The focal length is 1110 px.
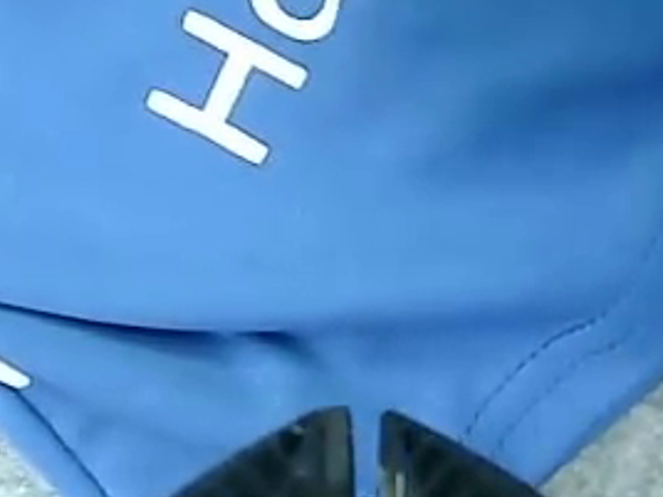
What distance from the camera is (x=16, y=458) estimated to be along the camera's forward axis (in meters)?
0.20

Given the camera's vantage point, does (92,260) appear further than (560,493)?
No

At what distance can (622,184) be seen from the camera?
16.7 centimetres

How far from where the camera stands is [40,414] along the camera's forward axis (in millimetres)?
188

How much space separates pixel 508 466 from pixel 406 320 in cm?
3.3

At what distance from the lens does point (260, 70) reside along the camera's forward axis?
0.17 metres

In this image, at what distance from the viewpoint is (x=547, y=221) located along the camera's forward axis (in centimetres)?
16.9

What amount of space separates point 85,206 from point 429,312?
0.181ft

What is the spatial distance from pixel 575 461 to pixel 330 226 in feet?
0.20

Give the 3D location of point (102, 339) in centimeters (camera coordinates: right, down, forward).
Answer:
(-3.5, 1.4, 17.6)

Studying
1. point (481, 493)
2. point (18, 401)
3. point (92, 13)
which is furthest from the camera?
point (18, 401)

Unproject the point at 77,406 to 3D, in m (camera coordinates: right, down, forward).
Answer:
(-0.041, 0.026, 0.184)

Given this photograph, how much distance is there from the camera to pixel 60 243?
0.567 ft

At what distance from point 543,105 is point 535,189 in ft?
0.04

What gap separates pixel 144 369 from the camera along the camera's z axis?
178 millimetres

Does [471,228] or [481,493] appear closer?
[481,493]

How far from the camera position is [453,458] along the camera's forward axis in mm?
124

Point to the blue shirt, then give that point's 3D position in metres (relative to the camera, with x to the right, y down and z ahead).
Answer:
[441, 25], at (0.016, -0.032, 0.161)
